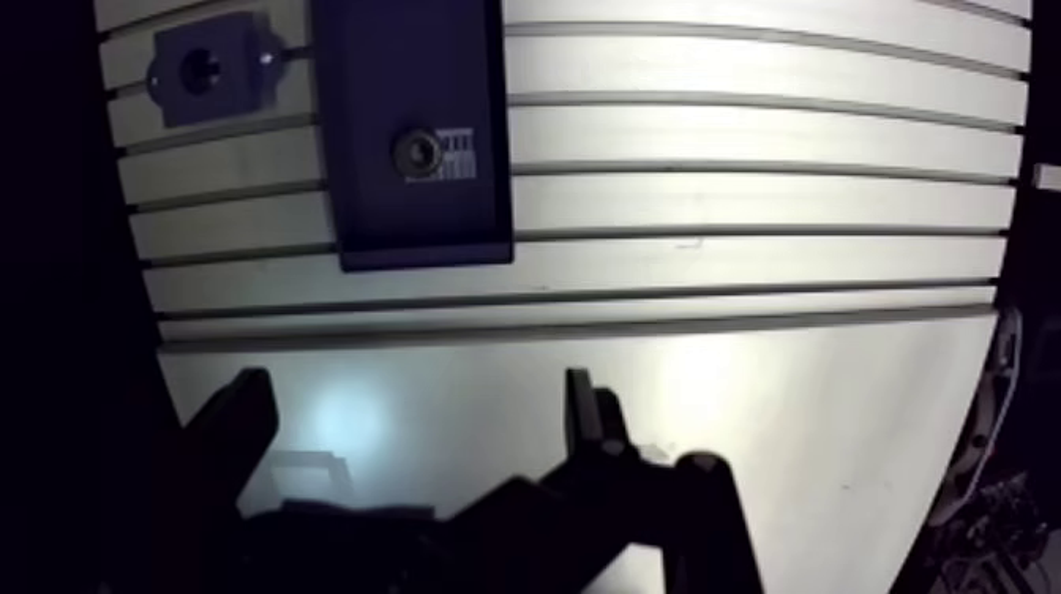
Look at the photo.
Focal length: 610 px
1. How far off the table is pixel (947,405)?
Approximately 0.0 centimetres
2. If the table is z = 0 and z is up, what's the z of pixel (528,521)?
Approximately 35.2 centimetres
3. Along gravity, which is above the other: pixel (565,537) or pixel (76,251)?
Pixel (565,537)
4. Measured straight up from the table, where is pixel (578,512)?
Approximately 34.7 centimetres
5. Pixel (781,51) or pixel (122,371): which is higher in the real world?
Pixel (122,371)
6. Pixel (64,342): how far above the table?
Approximately 10.5 centimetres
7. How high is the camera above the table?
Approximately 42.8 centimetres
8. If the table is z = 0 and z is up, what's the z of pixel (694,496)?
Approximately 34.2 centimetres
